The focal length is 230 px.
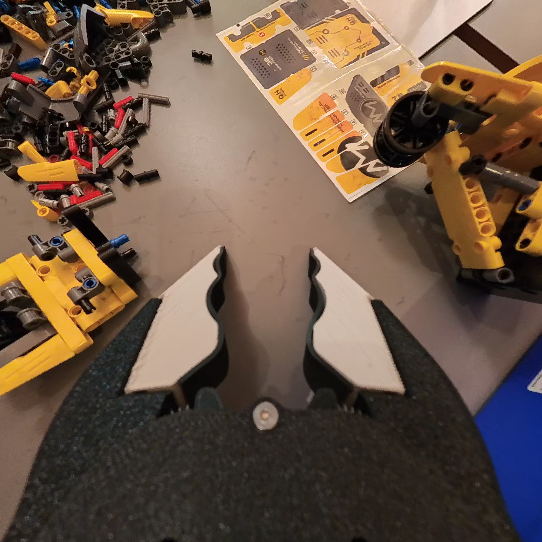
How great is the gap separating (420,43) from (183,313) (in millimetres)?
289

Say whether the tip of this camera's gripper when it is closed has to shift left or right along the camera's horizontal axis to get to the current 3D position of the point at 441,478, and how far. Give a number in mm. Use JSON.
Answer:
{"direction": "right", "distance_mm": 32}

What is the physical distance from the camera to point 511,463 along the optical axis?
97 mm

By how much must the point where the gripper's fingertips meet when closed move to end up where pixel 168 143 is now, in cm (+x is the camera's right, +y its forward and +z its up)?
(-7.8, 2.0, 8.2)

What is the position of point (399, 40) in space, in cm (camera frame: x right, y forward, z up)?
(11.1, 19.7, 19.9)

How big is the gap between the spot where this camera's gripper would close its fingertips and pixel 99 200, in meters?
0.12

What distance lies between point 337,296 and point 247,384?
0.270 feet

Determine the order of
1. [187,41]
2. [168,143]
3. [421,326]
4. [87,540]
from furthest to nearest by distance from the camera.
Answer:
[187,41] > [168,143] > [421,326] > [87,540]

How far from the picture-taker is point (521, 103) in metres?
0.09

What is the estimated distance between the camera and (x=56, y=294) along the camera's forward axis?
0.13 metres

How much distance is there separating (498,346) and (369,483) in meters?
0.16

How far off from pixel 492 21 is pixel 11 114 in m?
0.41

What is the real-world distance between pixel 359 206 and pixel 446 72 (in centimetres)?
7.8

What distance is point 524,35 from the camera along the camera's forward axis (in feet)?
0.67

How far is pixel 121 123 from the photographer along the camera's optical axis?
0.562 feet

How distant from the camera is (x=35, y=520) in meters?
0.04

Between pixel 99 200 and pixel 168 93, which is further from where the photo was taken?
pixel 168 93

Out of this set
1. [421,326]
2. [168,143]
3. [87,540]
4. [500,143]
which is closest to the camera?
[87,540]

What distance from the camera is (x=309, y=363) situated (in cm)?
7.7

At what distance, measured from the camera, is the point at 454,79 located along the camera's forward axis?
0.323ft

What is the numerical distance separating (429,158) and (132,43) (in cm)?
24.7

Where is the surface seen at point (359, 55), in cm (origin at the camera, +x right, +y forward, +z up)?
(7.5, 19.2, 18.2)

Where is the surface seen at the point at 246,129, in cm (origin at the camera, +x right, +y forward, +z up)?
(-1.9, 17.7, 11.0)

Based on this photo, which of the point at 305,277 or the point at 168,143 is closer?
the point at 305,277

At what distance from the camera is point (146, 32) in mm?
190

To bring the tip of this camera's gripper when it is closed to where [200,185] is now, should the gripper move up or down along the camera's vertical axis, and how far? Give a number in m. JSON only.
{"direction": "up", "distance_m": 0.047}

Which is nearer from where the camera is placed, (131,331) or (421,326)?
(131,331)
